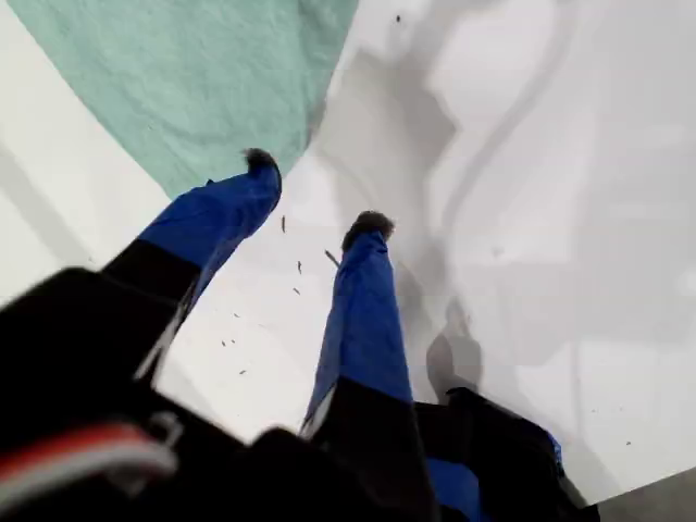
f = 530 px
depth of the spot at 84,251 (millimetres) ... 363
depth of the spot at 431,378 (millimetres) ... 329
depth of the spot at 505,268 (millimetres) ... 294
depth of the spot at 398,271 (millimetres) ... 312
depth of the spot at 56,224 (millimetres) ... 361
